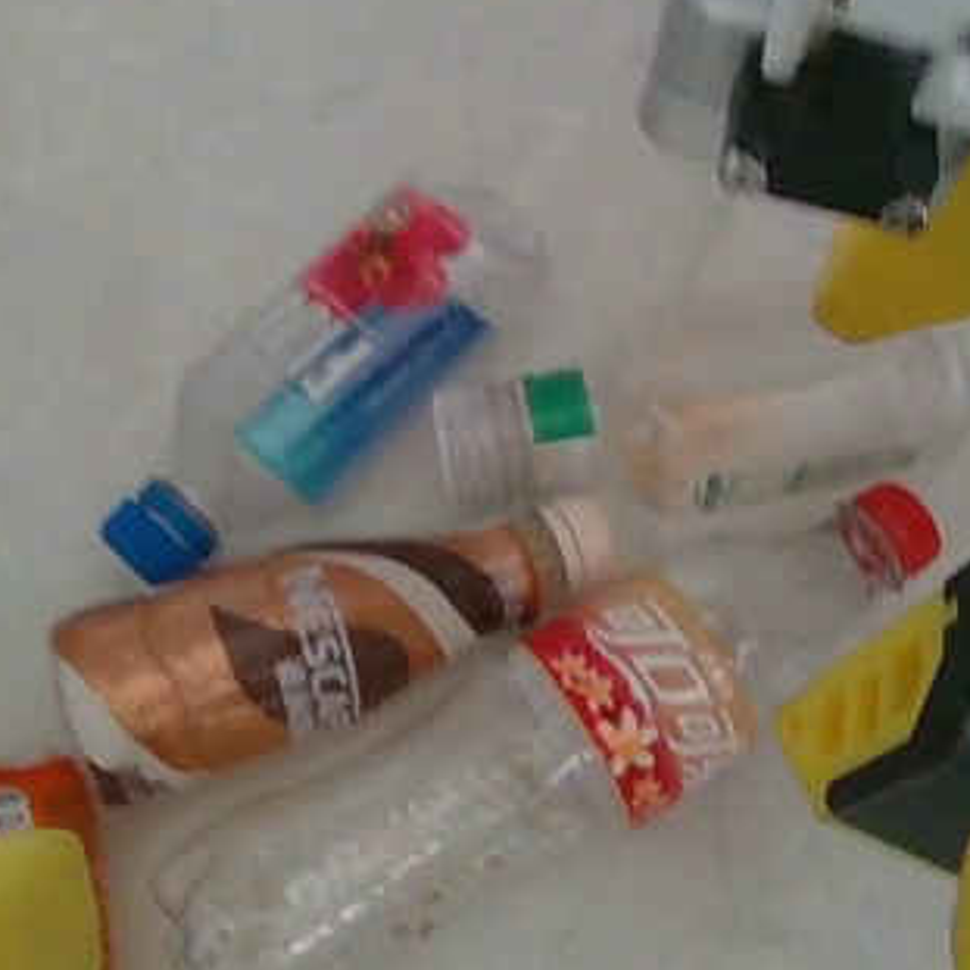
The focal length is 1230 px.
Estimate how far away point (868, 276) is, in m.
0.246
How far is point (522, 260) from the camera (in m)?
0.393
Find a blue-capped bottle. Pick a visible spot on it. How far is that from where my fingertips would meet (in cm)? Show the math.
Where the fingertips would meet: pixel (526, 897), depth ~ 9.3 cm
Blue-capped bottle: pixel (288, 407), depth ~ 36.4 cm
Forward = object depth - fingertip depth = 36.4 - 9.3 = 27.1 cm
Right of the fingertips ~ -6.8 cm
Down from the fingertips ~ -4.3 cm
Distance = sqrt(forward**2 + right**2 + down**2) = sqrt(27.1**2 + (-6.8)**2 + (-4.3)**2) = 28.3 cm
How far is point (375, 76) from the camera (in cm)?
47.5
